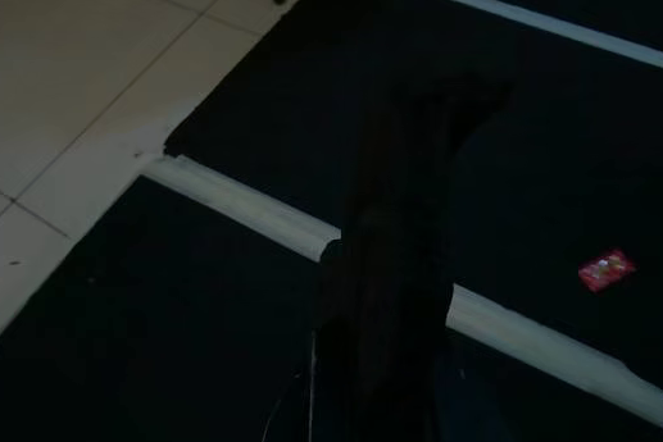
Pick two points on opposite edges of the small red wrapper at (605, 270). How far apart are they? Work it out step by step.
Physical size ≈ 8.1 cm
Edge pixels: (582, 283), (627, 259)
Apparent size = √((627 - 582)² + (283 - 259)²) = 51 px
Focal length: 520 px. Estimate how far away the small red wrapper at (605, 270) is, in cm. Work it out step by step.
Distance = focal length × physical size / apparent size = 520 × 8.1 / 51 = 82.6 cm
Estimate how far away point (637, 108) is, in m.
0.916
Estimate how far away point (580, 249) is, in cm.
80.6
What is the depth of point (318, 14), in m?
1.117
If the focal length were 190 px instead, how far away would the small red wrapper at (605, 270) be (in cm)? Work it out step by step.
Distance = focal length × physical size / apparent size = 190 × 8.1 / 51 = 30.2 cm
